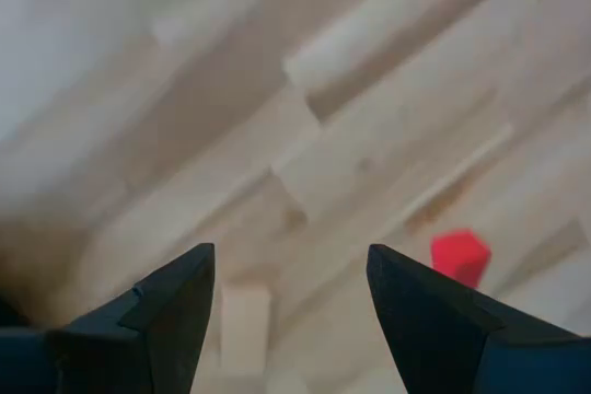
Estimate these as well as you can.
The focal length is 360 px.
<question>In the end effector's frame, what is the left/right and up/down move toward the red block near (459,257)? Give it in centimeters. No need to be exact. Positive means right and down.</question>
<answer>(13, 7)</answer>
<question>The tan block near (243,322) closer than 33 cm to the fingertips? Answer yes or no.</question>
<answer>Yes.</answer>
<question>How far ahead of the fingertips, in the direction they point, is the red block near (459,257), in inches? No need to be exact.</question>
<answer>5</answer>
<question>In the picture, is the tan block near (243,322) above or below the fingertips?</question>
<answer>Below.</answer>
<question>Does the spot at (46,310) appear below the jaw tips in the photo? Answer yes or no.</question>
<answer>Yes.</answer>
